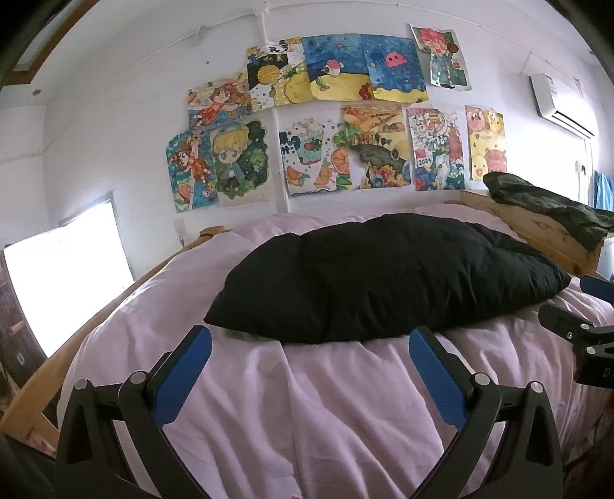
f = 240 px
Operator: Give the pixel coordinates of a bed.
Robot: (115,346)
Operator: does the point at (268,336) sit closer to the lens than the point at (362,379) does
Return a boolean.
Robot: false
